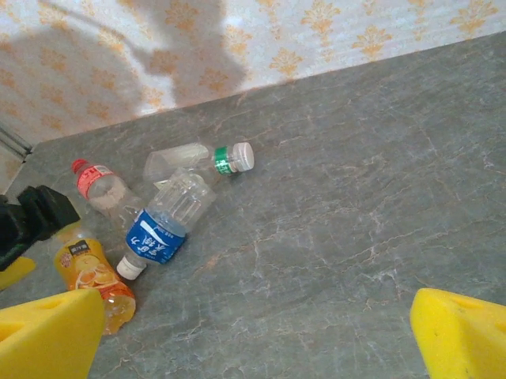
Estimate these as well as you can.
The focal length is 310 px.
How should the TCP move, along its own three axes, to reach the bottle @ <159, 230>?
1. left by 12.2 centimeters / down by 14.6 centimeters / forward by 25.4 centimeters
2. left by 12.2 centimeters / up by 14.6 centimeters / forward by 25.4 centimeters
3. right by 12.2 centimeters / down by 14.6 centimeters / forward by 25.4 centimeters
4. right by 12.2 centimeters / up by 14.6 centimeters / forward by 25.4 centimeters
1

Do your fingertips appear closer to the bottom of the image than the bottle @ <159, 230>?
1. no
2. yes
2

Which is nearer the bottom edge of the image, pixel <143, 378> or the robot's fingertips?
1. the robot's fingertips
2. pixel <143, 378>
2

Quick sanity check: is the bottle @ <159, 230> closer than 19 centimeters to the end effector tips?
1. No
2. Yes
1

